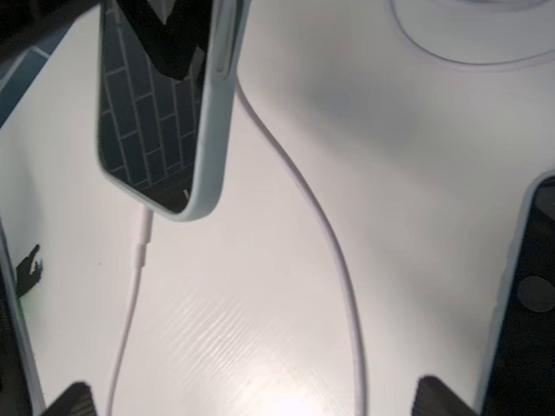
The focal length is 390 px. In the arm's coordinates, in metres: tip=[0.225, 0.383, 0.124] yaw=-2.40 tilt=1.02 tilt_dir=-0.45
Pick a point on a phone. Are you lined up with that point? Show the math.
Phone: pixel (148, 68)
Where the gripper would land if lowered vertically: (367, 381)
Gap right in the image ≈ -0.031 m
Gap up in the image ≈ 0.096 m
Image right, in the arm's axes = (cos(yaw), sin(yaw)) = (cos(-2.40), sin(-2.40)) = (-0.737, -0.675)
Image up, in the arm's axes = (-sin(yaw), cos(yaw)) = (0.675, -0.737)
Move = gap right * image right + gap up * image up = -0.031 * (-0.737, -0.675) + 0.096 * (0.675, -0.737) = (0.088, -0.050) m
New position = tip + move = (0.225, 0.383) + (0.088, -0.050) = (0.313, 0.333) m
Length of the move = sqrt(0.088^2 + (-0.050)^2) = 0.101 m
Lined up (within 0.02 m)? 0.101 >= 0.02, so no
